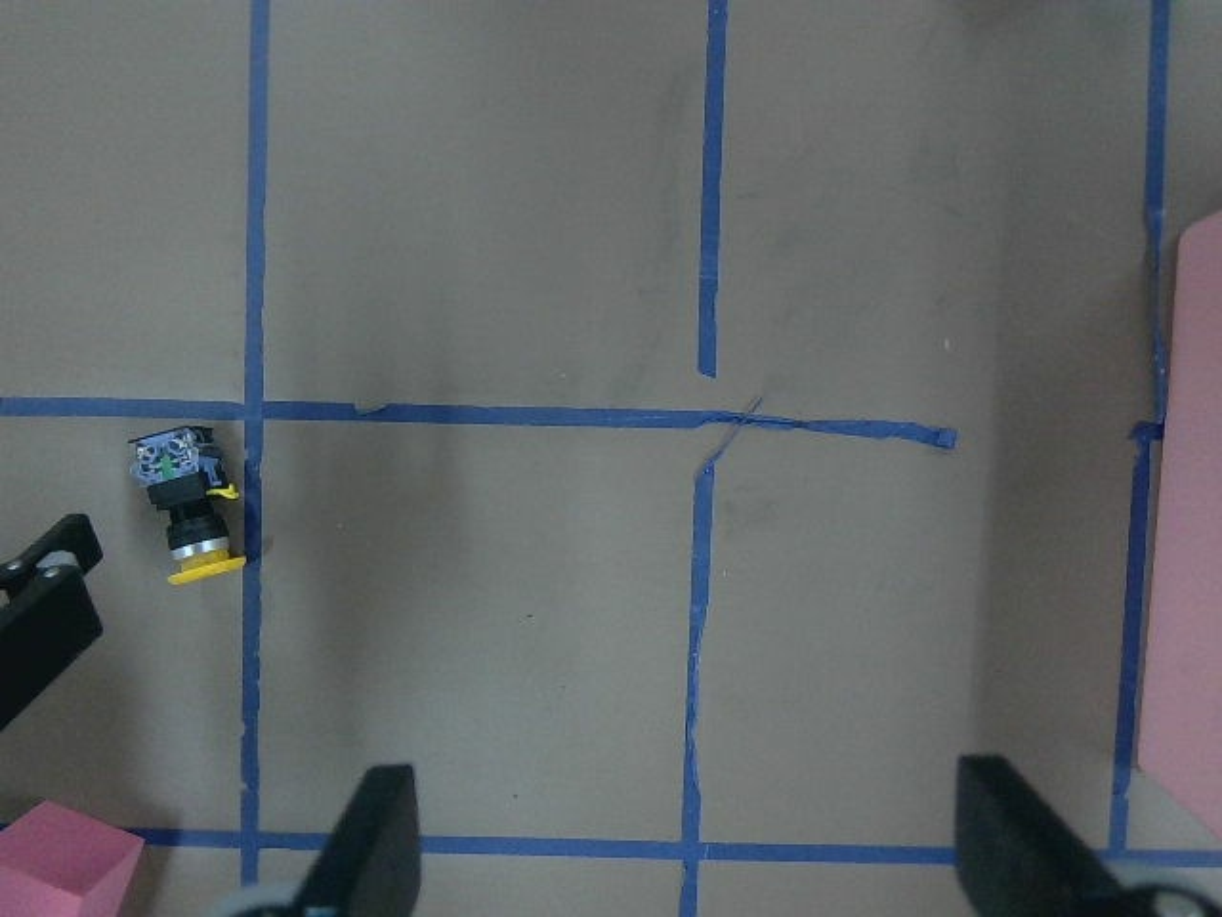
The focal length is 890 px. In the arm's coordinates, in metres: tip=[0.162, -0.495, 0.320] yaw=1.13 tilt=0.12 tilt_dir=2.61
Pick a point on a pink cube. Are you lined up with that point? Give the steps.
Pink cube: pixel (65, 864)
Spot straight below the gripper: (637, 576)
Offset right in the picture ≈ -0.295 m
Offset up in the picture ≈ -0.135 m
Picture right, in the arm's axes = (cos(yaw), sin(yaw)) = (cos(1.13), sin(1.13)) = (0.427, 0.904)
Picture up, in the arm's axes = (-sin(yaw), cos(yaw)) = (-0.904, 0.427)
Move = offset right × picture right + offset up × picture up = -0.295 × (0.427, 0.904) + (-0.135) × (-0.904, 0.427) = (-0.004, -0.324) m
Target = tip + move = (0.162, -0.495) + (-0.004, -0.324) = (0.158, -0.819) m
Length of the move = √((-0.004)² + (-0.324)²) = 0.324 m
Lined up (within 0.02 m)? 0.324 ≥ 0.02, so no
